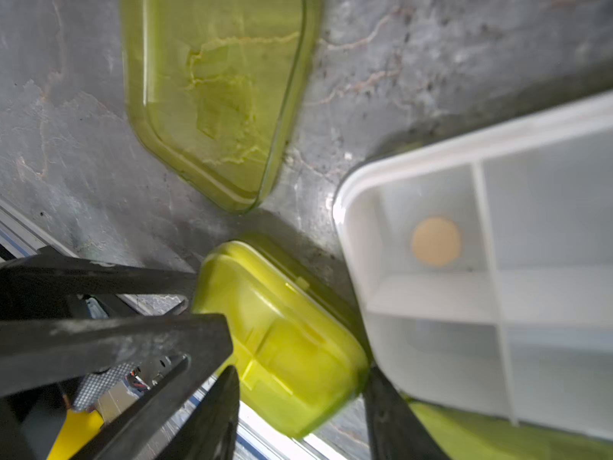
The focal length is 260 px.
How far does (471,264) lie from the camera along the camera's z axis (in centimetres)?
7.0

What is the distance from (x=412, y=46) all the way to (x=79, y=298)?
161 millimetres

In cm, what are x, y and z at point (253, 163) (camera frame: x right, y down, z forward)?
(-2.0, -2.3, 9.5)

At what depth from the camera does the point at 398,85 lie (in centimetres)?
6.5

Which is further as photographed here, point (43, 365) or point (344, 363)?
point (344, 363)

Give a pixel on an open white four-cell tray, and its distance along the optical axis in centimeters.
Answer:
[508,279], 6.6 centimeters

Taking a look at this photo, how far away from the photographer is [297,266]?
98 mm

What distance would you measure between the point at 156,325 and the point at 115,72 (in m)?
0.109

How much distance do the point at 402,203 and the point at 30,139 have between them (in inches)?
10.42

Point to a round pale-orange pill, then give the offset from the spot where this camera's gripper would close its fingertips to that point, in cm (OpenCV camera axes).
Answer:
(436, 240), offset (3.6, -4.8, -2.3)

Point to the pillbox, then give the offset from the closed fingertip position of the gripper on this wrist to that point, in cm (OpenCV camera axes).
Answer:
(281, 331), offset (-0.9, -1.8, -0.4)

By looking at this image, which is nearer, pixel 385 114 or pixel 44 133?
pixel 385 114

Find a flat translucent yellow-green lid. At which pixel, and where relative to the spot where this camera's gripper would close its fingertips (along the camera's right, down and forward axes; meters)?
(213, 100), offset (-0.034, -0.095, -0.001)

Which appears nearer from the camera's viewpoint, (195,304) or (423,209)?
(423,209)

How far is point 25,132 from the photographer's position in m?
0.189

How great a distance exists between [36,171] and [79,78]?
0.416ft

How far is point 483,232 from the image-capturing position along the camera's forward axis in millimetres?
66

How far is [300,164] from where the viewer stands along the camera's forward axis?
0.086 meters

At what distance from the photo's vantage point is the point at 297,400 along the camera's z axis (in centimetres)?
9.6

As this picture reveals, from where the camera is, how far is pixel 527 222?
61 millimetres

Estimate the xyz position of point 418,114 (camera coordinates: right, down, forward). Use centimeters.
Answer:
(2.8, -2.7, 6.5)
